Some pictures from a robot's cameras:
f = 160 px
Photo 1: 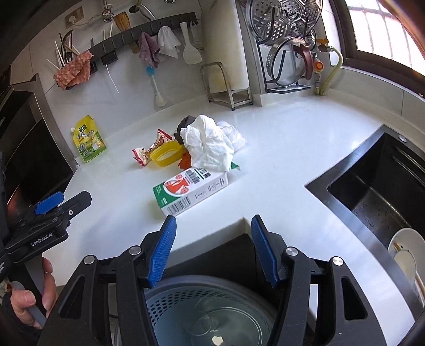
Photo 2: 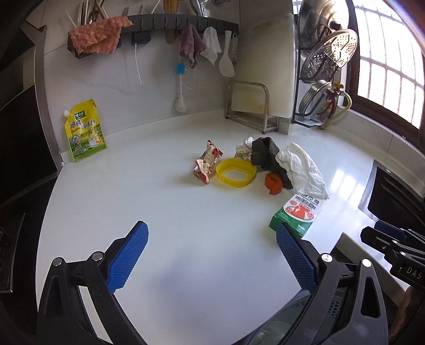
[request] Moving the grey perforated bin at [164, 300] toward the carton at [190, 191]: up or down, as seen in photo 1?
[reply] up
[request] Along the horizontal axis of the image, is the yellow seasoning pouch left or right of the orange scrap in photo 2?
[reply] left
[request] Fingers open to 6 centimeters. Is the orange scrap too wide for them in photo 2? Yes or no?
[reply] No
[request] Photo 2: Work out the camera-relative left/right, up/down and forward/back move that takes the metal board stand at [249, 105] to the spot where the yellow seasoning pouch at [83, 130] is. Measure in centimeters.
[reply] left by 53.9, down by 10.6 and back by 15.6
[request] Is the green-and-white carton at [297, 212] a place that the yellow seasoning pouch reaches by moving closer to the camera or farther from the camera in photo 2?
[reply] closer
